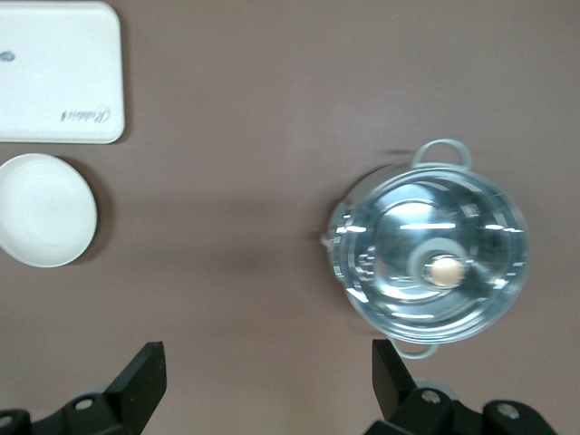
(1) Measure the straight-line distance from the point at (277,268) to the point at (159,201). (Unit: centimeters) Round it.
Solution: 24cm
(2) Where in the image can you see the tape?
Solution: Not in view
(3) How far is the point at (300,123) from where the picture was taken? (Unit: centimeters) Round it.
Solution: 57cm
(4) What's the range from the camera to the lidded pot at (433,265)? (Unit: centimeters) Round it.
Solution: 41cm
